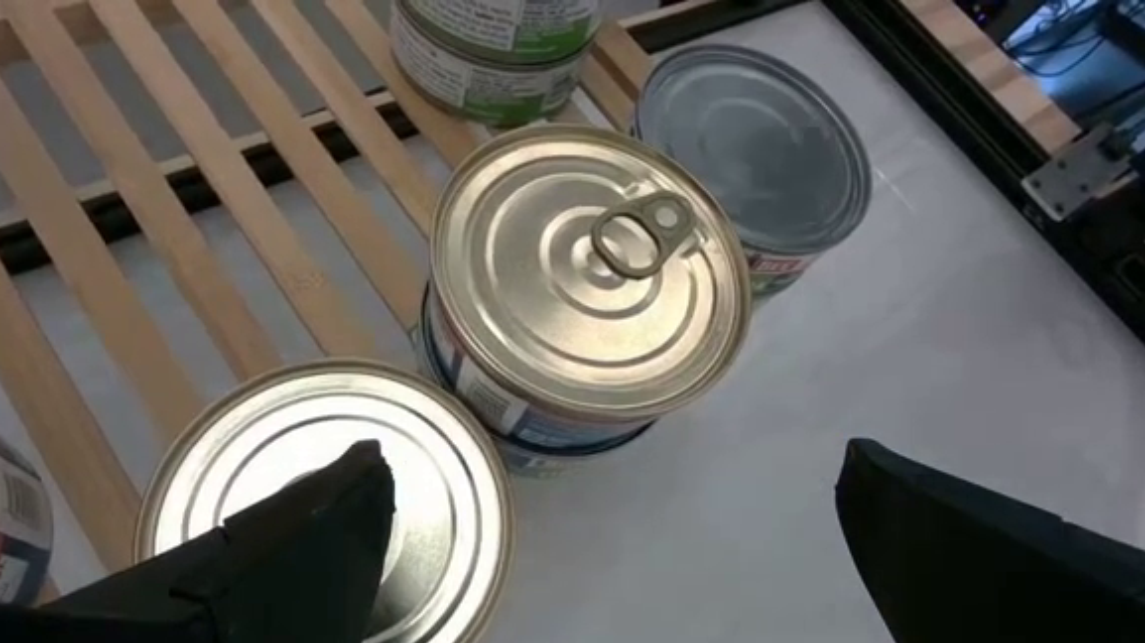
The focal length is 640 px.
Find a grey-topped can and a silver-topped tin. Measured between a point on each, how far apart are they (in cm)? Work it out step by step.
Grey-topped can: pixel (737, 116), depth ~ 22.1 cm
Silver-topped tin: pixel (286, 423), depth ~ 16.0 cm
Difference in the image plane ~ 16.4 cm
Depth difference = 22.1 - 16.0 = 6.1 cm
Total distance = sqrt(difference in the image plane**2 + depth difference**2) = sqrt(16.4**2 + 6.1**2) = 17.5 cm
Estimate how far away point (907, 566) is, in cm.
8.6
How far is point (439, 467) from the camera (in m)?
0.167
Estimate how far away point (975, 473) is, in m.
0.479
